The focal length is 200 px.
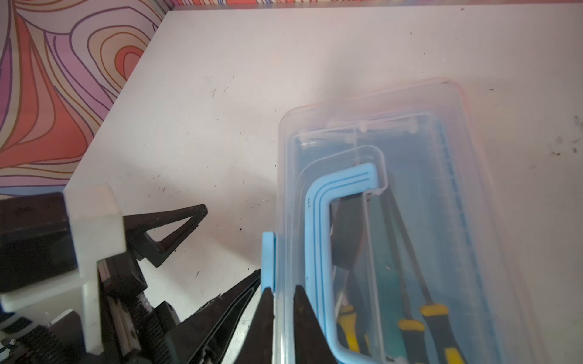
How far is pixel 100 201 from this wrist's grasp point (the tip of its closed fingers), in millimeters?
104

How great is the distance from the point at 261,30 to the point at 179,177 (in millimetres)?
324

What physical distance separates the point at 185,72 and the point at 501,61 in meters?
0.539

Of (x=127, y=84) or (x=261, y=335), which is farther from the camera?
(x=127, y=84)

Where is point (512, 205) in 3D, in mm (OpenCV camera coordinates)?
(240, 23, 210)

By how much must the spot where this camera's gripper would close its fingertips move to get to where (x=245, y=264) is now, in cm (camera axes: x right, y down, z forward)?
(-4.7, 5.8, 19.1)

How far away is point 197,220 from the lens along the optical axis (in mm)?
230

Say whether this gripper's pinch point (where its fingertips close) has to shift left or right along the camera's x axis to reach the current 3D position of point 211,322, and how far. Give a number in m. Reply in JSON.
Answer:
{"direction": "left", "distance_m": 0.044}

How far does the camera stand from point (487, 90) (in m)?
0.250

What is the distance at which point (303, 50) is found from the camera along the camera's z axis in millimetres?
366

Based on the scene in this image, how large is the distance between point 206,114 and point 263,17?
0.756 feet

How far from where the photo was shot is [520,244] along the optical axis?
200 mm

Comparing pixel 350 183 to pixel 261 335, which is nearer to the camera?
pixel 261 335

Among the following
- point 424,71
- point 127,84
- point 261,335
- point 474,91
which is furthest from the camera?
point 127,84

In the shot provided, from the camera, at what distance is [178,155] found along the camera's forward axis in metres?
0.392

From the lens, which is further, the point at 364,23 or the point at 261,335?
the point at 364,23

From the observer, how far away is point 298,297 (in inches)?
3.28

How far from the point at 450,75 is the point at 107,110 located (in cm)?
77.3

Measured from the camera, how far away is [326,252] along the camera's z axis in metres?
0.143

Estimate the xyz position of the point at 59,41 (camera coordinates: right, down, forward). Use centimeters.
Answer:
(-49.9, -29.8, 46.2)

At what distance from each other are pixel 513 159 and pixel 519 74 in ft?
0.343

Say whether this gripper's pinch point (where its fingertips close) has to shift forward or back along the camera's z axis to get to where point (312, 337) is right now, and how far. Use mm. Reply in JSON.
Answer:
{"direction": "back", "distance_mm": 30}

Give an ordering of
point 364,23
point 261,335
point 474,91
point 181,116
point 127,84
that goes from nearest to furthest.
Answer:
point 261,335 → point 474,91 → point 364,23 → point 181,116 → point 127,84

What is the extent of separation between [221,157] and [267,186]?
10.5 cm

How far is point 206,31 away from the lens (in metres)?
0.485

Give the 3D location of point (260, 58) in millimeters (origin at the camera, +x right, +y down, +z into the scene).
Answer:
(-37, -224, 397)

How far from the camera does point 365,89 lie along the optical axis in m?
0.304
